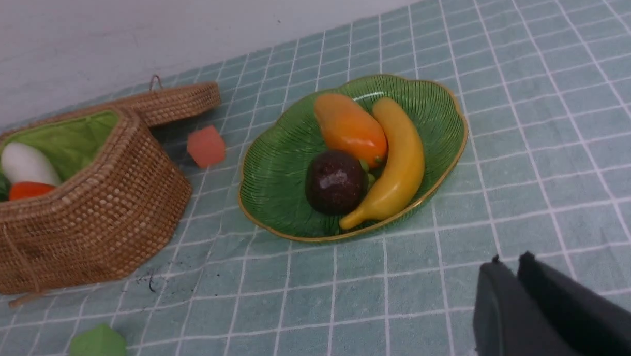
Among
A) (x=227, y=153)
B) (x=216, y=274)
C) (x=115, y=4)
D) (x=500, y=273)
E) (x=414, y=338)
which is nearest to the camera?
(x=500, y=273)

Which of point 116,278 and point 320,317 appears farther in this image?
point 116,278

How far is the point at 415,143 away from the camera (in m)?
0.47

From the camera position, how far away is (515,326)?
0.09 metres

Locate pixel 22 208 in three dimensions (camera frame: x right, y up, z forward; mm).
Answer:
(-284, -29, 460)

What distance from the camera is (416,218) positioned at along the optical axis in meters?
0.45

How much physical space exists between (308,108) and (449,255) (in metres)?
0.27

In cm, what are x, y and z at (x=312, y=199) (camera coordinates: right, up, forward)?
(-0.3, -2.1, 45.9)

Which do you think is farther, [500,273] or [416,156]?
[416,156]

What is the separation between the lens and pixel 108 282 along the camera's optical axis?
52.2 centimetres

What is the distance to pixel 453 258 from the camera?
0.40 m

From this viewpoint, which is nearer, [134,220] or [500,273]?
[500,273]

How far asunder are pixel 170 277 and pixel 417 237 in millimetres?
260

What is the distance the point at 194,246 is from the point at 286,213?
0.361ft

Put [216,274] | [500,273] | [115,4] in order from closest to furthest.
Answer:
[500,273] → [216,274] → [115,4]

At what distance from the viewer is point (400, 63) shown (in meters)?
0.64

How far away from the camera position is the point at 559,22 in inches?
23.31

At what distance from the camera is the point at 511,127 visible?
1.610ft

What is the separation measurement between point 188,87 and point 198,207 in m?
0.18

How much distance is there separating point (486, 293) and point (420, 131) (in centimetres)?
43.2

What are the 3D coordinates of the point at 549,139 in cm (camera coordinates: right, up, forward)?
(23.1, 3.8, 46.2)

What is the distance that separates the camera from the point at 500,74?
21.94 inches

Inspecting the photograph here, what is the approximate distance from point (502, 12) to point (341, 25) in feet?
0.85
